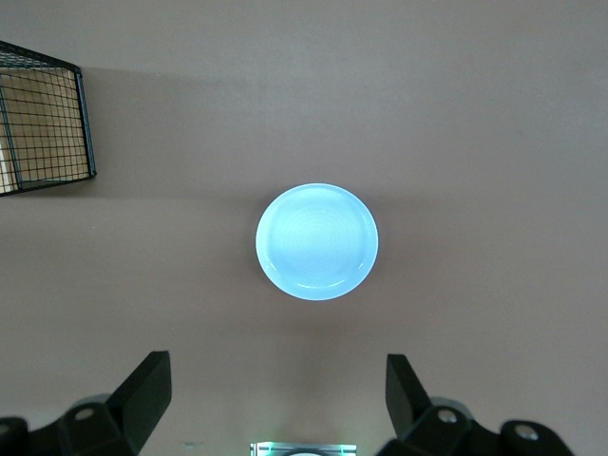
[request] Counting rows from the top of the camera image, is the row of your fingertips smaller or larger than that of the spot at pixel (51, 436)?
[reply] smaller
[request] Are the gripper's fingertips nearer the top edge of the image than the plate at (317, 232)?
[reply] no
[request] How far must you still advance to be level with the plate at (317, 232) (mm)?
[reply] about 407 mm
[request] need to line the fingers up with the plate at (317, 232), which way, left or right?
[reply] right
